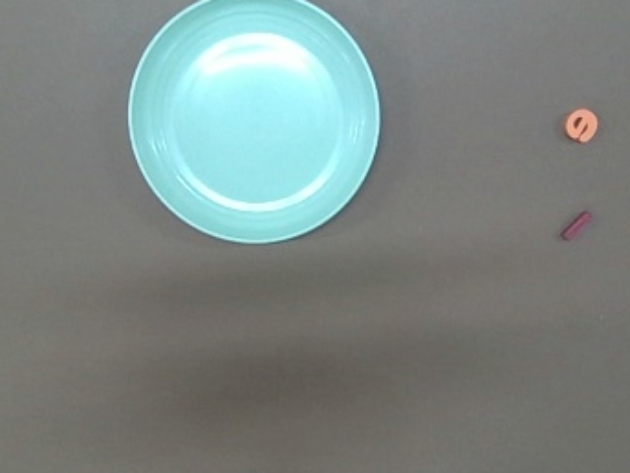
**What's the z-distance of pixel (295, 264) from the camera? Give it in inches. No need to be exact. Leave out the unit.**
24

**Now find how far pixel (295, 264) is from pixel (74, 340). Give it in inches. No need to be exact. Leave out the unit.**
8

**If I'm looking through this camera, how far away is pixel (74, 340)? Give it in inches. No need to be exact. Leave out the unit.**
24

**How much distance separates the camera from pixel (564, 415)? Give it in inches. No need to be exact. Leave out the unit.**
25

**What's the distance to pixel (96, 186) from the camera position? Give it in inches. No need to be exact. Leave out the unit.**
23

